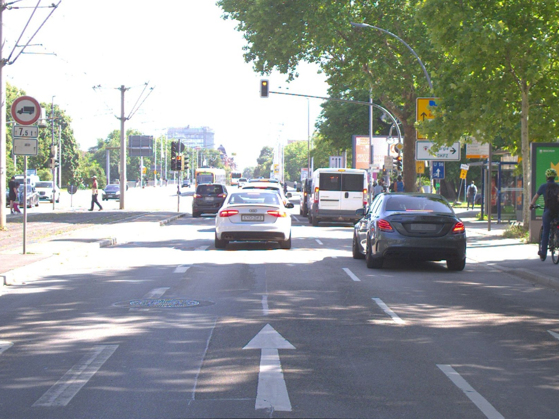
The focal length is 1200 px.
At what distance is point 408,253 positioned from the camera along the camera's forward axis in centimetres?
2131

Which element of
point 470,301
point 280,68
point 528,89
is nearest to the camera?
point 470,301

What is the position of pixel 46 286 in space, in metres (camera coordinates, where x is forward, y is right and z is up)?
(18.04, -3.52, -1.15)

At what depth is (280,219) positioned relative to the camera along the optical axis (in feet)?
89.5

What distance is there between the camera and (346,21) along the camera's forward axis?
4969 centimetres

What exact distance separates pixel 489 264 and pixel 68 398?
16732 millimetres

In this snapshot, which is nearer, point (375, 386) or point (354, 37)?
point (375, 386)

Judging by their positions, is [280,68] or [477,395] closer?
[477,395]

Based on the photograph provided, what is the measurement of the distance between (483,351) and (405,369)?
1538mm

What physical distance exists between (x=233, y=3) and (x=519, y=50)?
79.0 ft

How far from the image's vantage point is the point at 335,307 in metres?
14.7

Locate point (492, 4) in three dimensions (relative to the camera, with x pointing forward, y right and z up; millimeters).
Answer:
(32971, 5842, 5614)

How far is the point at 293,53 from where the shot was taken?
178 ft

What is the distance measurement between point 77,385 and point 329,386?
1.92 meters

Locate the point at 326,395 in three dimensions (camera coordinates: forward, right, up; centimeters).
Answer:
(865, 34, -133)

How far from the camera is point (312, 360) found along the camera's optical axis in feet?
33.7

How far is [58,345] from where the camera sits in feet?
37.3

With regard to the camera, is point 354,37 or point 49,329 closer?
point 49,329

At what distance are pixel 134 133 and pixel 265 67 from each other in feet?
41.6

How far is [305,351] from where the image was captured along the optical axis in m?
10.8

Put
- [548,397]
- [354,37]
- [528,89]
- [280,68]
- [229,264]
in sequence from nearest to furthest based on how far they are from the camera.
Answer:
[548,397] → [229,264] → [528,89] → [354,37] → [280,68]

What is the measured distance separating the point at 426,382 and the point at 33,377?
3087 millimetres

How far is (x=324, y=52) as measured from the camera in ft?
171
